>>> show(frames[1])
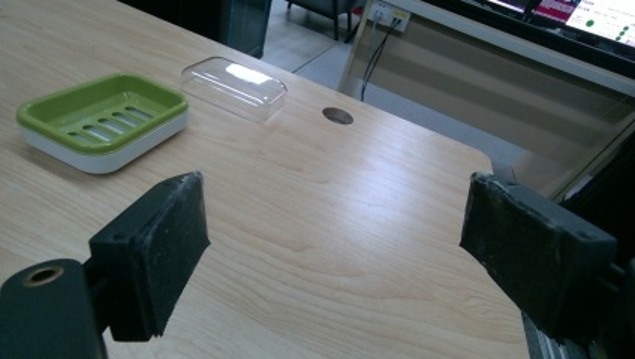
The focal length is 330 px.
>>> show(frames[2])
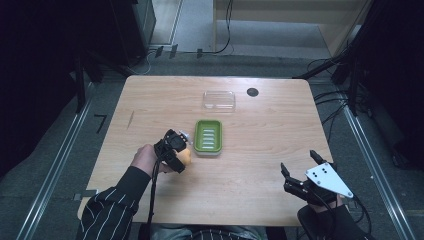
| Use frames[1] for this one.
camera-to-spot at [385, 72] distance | 59 in |
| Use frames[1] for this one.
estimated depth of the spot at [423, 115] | 62 in |
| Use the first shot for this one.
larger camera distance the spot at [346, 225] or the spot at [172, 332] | the spot at [346, 225] |
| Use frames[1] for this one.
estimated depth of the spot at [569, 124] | 55 in |
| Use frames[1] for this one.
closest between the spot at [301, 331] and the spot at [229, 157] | the spot at [301, 331] |
